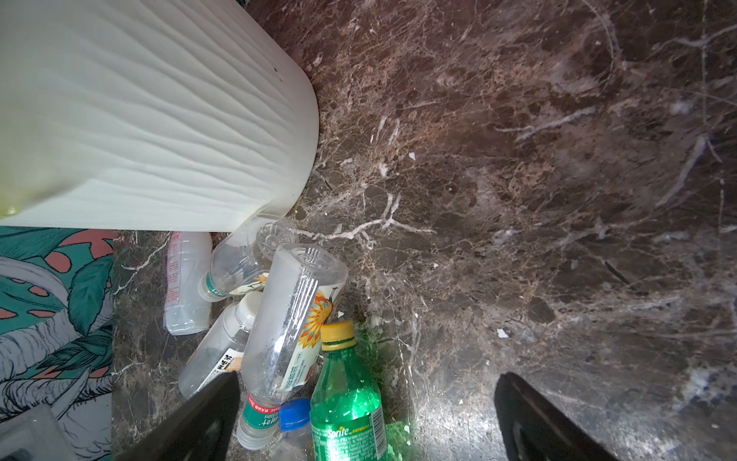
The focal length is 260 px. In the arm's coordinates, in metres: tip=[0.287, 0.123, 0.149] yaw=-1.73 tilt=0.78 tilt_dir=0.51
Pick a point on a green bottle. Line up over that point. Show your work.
Green bottle: pixel (346, 415)
Where the gripper would land: (455, 322)
Offset right in the image ≈ -0.071 m
Offset up in the image ≈ -0.064 m
Image right, in the arm's axes = (cos(yaw), sin(yaw)) = (cos(-1.73), sin(-1.73)) = (-0.159, -0.987)
Image up, in the arm's axes = (-sin(yaw), cos(yaw)) = (0.987, -0.159)
Move = offset right × image right + offset up × image up = -0.071 × (-0.159, -0.987) + (-0.064) × (0.987, -0.159) = (-0.052, 0.080) m
Target = tip + move = (0.287, 0.123) + (-0.052, 0.080) = (0.235, 0.203) m
Length of the move = √((-0.052)² + 0.080²) = 0.095 m
Lined up already (within 0.02 m)? 0.095 ≥ 0.02, so no
